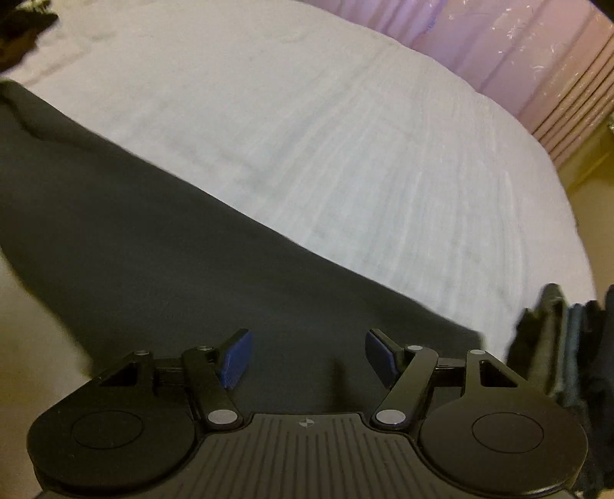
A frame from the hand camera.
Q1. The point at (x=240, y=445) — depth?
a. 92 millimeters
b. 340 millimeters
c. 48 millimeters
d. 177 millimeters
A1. c.

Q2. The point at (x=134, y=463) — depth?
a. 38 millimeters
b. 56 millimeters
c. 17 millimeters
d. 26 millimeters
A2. a.

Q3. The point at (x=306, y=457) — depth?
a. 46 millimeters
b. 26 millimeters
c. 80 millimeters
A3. a.

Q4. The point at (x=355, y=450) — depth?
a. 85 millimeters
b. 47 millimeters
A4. b.

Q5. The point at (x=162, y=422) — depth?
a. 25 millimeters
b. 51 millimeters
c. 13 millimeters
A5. b.

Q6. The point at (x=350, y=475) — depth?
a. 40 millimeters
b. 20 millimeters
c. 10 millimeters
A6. a.

